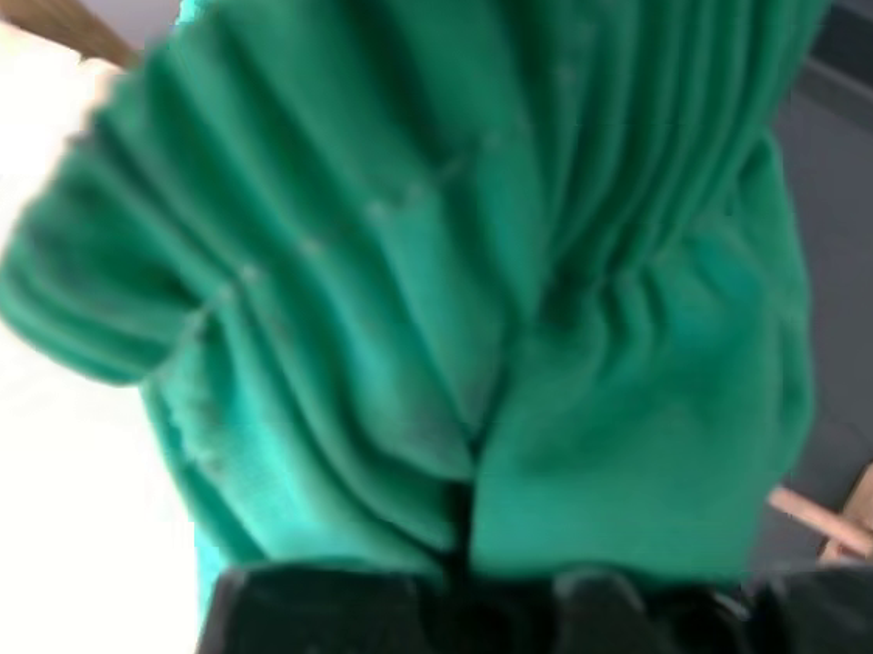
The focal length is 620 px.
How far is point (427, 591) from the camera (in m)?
0.065
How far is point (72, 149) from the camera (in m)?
0.063
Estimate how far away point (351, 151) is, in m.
0.063
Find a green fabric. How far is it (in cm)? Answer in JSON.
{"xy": [486, 314], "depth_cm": 6.9}
